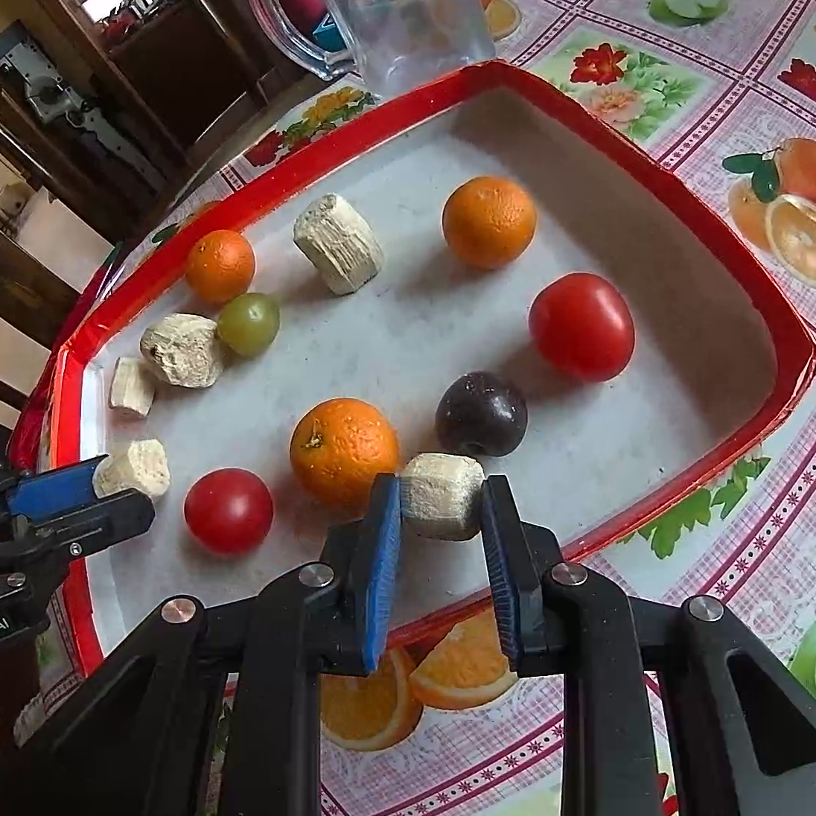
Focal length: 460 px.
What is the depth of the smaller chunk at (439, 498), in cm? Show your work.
Real size ≈ 2.4 cm
Edges: (435, 539), (445, 454)
Apparent size = √((445 − 435)² + (539 − 454)²) = 86 px
Depth = focal length × real size ÷ apparent size = 460 × 2.4 ÷ 86 = 12.8 cm
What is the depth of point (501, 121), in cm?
20.5
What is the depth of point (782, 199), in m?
0.15
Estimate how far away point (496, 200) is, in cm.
15.1
